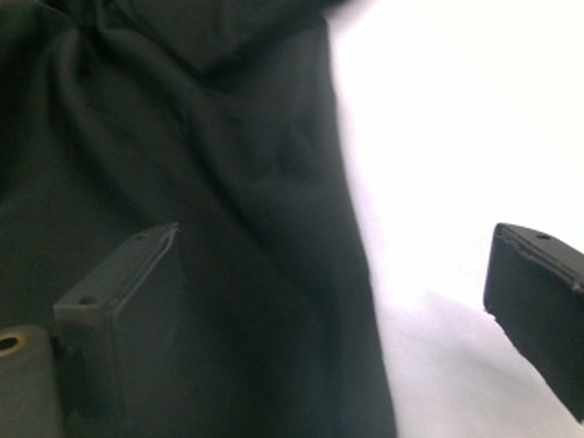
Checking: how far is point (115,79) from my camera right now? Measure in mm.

It's 190 mm away.

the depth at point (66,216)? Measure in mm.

165 mm from the camera.

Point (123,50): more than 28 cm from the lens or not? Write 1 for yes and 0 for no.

0

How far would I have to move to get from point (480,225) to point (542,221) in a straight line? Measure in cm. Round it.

Somewhere around 2 cm.

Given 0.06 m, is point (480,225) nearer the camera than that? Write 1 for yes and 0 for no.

0

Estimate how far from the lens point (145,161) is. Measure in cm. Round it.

It's about 17 cm away.

